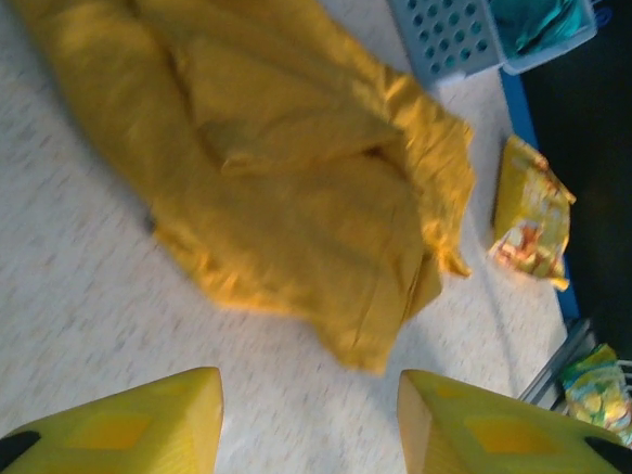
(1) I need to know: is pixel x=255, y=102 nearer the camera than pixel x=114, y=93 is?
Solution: no
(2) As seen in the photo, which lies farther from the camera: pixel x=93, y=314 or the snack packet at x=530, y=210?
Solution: the snack packet at x=530, y=210
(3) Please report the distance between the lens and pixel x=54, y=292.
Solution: 19.7cm
